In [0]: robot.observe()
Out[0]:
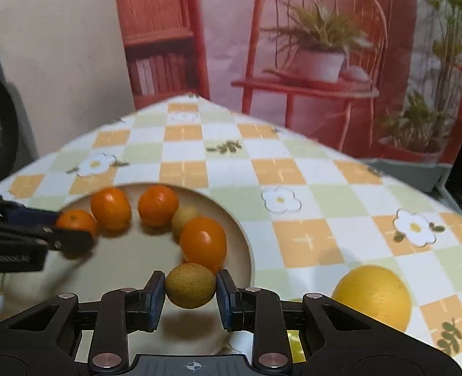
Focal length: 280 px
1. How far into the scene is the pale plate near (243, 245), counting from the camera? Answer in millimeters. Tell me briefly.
Depth: 204 mm.
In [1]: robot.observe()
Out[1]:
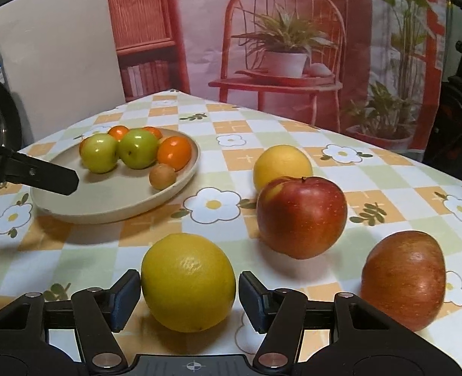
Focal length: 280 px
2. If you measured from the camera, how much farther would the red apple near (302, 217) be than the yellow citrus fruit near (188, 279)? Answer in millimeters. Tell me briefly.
About 59 mm.
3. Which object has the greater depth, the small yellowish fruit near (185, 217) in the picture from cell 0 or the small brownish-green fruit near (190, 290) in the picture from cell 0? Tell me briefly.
The small yellowish fruit.
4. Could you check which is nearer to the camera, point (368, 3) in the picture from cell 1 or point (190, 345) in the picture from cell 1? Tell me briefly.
point (190, 345) in the picture from cell 1
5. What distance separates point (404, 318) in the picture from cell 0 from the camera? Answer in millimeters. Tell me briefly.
132 mm.
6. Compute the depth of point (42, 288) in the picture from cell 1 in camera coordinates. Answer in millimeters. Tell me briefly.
176 mm from the camera.
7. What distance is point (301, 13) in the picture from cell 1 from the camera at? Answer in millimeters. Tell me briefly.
Looks like 747 mm.
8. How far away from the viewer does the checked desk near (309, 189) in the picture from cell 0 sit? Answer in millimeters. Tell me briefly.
Approximately 304 mm.
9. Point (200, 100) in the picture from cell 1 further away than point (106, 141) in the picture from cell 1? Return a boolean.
true
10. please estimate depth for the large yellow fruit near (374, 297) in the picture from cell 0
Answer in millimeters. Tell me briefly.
141 mm, roughly.
